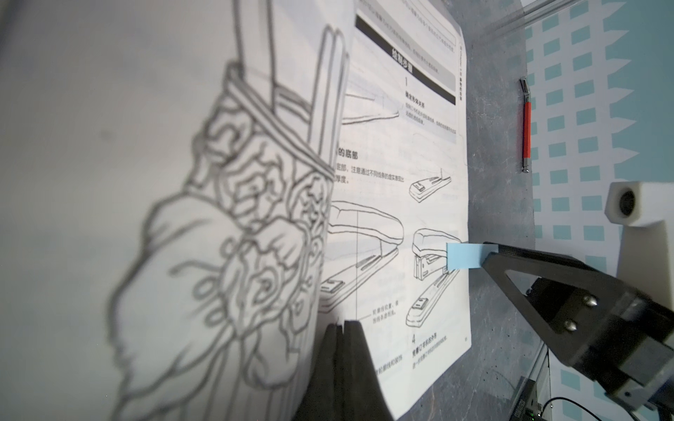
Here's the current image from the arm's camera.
Looking through the camera, the open book located at (401, 183) is about 13.3 cm away.
The range from the camera to pixel (562, 141) is 53.7 cm.
Of the blue sticky note located at (466, 256) and pixel (364, 206), the shallower in depth is pixel (364, 206).
